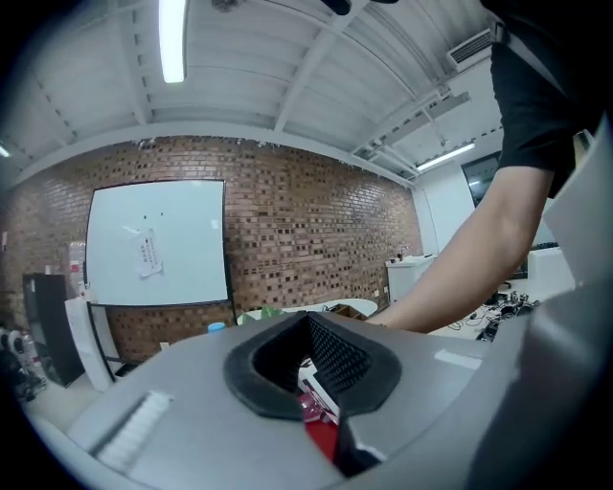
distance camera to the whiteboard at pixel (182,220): 2.7 ft
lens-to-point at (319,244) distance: 5.4 ft
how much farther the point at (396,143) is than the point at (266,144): 1.2 ft
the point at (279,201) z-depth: 4.9 ft
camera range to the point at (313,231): 5.4 ft
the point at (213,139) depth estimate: 4.0 ft
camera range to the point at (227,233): 4.0 ft
